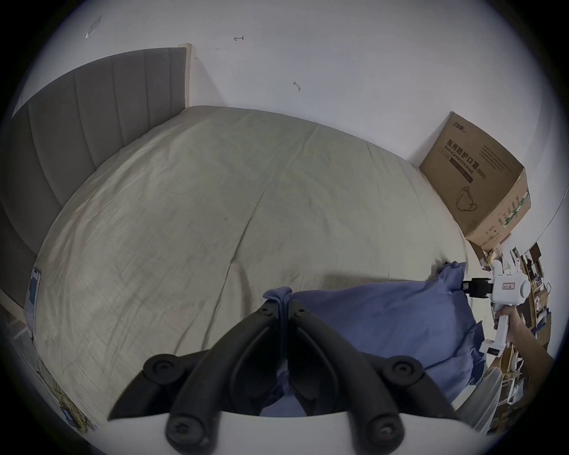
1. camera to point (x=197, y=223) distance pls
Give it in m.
About 0.250 meters
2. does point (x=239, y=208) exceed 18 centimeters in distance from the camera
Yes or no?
Yes
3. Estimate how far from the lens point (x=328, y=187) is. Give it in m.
About 0.389 meters
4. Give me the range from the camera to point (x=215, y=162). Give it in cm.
About 36.1 centimeters
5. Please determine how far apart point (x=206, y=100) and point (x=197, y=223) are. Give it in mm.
About 878 millimeters
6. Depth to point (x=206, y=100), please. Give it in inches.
About 27.2 inches
